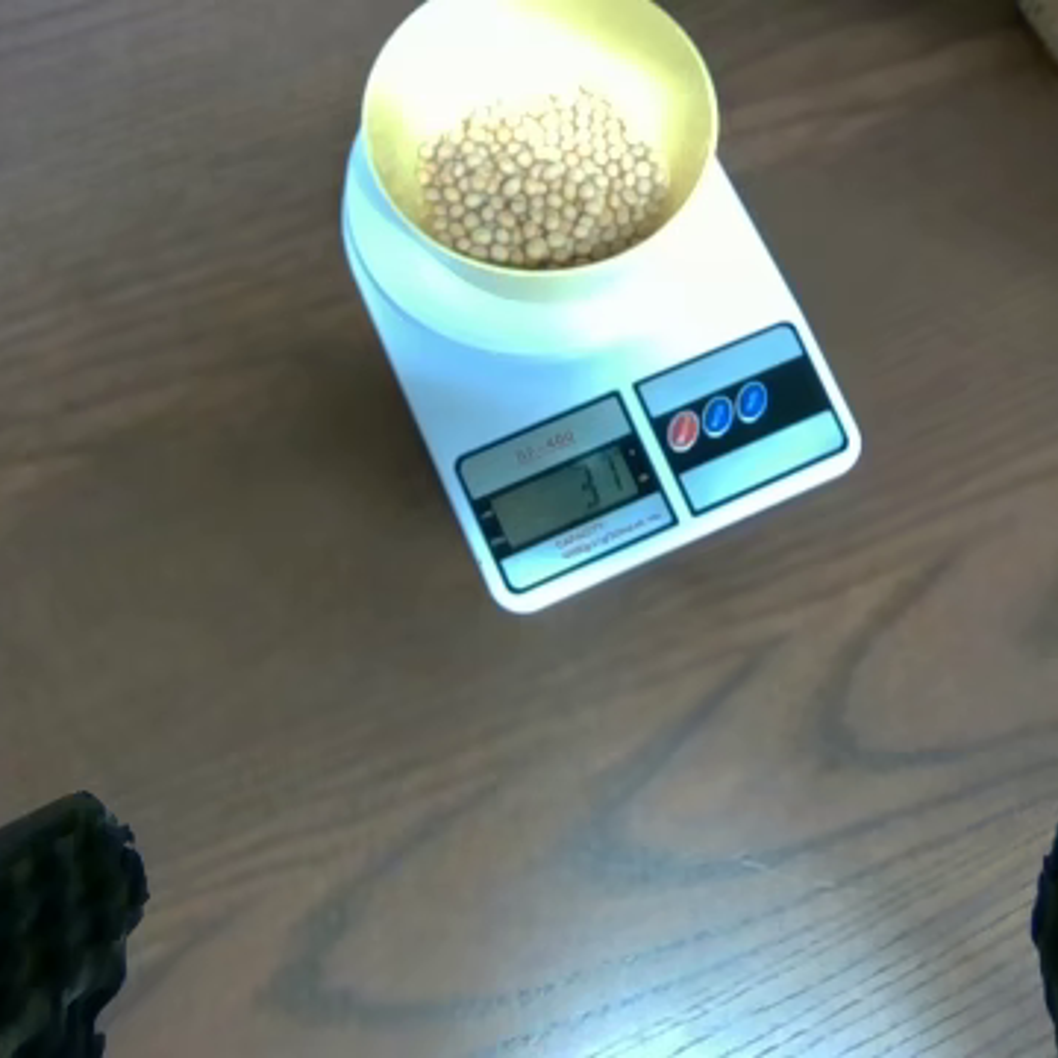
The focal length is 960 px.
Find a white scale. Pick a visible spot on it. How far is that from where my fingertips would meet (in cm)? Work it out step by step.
Where the fingertips would meet: at (588, 867), depth ≈ 9.5 cm
White scale: at (633, 412), depth ≈ 35.8 cm
Ahead = object depth - fingertip depth = 35.8 - 9.5 = 26.3 cm
Right of the fingertips ≈ 1.4 cm
Down from the fingertips ≈ -7.7 cm
Straight-line distance = √(ahead² + right² + down²) = √(26.3² + 1.4² + (-7.7)²) = 27.4 cm
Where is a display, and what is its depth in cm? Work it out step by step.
Pixel: (586, 486)
Edge pixels: (501, 524), (627, 468)
Size in the image = √((627 - 501)² + (524 - 468)²) = 138 px
Actual size ≈ 5.1 cm
Depth = focal length · actual size / size in the image = 960 · 5.1 / 138 = 35.5 cm
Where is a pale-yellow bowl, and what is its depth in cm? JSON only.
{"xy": [477, 54], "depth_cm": 34.1}
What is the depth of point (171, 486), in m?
0.370
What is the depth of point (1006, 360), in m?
0.388
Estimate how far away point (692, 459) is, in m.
0.357
